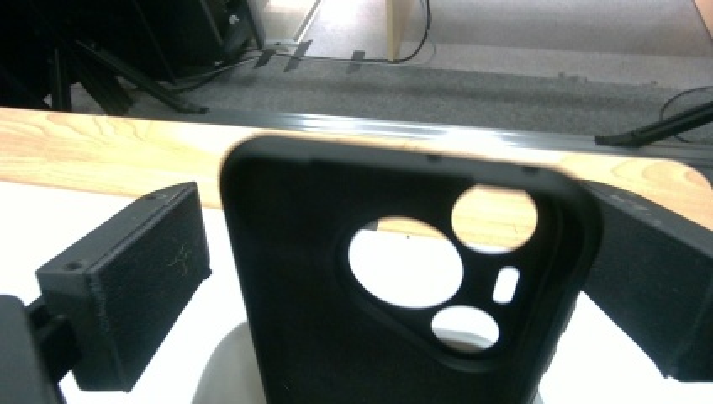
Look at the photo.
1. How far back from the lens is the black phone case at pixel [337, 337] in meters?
about 0.102 metres
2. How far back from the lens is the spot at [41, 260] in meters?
about 0.253 metres
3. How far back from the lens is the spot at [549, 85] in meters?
about 1.254 metres
